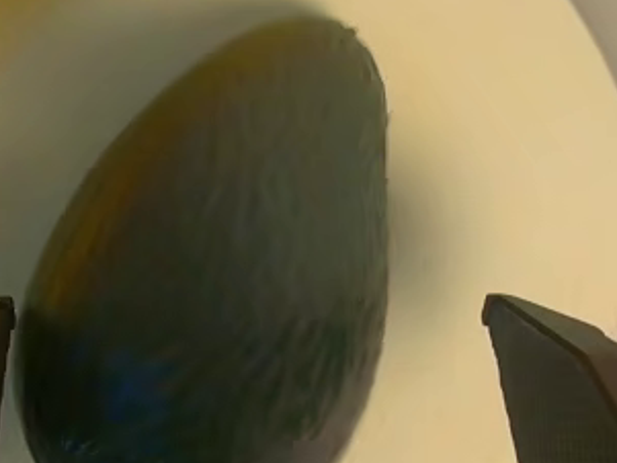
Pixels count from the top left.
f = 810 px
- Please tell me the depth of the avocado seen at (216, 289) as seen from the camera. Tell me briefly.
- 11.2 centimeters or so.
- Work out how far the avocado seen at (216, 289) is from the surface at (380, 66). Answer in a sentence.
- My estimate is 8.1 centimeters.
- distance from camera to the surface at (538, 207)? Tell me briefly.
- Roughly 17.8 centimeters.
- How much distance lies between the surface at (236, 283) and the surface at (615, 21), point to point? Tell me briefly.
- Close to 11.2 centimeters.
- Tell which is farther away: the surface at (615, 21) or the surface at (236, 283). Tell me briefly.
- the surface at (615, 21)
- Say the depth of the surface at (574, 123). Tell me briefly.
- 18.0 centimeters.
